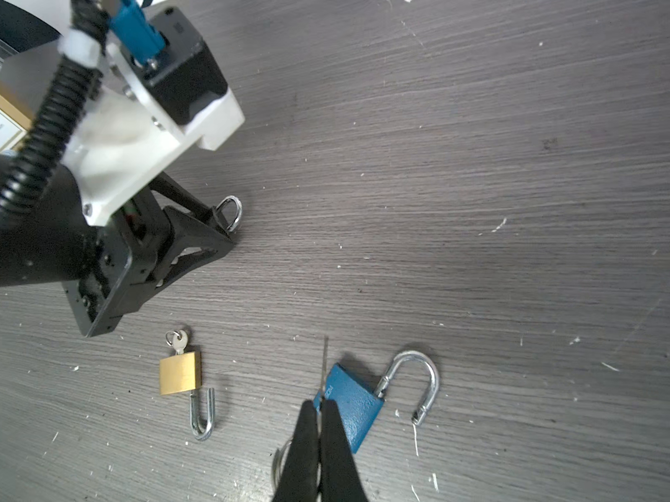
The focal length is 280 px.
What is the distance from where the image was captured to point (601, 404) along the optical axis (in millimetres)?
156

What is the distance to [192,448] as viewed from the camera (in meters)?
0.210

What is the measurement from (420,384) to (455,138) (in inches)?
6.51

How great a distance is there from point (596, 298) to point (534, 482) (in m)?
0.100

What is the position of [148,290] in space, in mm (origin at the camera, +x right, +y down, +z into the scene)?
(-115, 23, 167)

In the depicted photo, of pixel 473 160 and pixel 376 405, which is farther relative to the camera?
pixel 473 160

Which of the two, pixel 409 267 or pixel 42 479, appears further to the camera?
pixel 42 479

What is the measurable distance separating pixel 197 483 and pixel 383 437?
5.70 inches

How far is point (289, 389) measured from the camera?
0.660ft

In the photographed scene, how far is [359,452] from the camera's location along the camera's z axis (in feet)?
0.586

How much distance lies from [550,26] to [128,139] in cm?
28.9

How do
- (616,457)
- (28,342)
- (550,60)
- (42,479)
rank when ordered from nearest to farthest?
(616,457) < (550,60) < (42,479) < (28,342)

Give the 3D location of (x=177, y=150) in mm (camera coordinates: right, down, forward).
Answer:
(-75, -45, 130)

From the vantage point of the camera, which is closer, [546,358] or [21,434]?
[546,358]

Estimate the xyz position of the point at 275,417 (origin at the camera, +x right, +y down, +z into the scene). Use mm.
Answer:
(-43, 112, 199)

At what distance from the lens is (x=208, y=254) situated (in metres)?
0.217

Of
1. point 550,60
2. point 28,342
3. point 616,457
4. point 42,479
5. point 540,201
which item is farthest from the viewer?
point 28,342

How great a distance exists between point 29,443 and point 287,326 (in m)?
0.293

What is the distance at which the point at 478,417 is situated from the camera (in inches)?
6.61

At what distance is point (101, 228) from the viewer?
0.442ft

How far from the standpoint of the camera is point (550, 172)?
0.629 ft

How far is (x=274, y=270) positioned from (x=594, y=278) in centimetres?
20.8

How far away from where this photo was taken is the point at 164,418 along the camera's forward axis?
223 mm
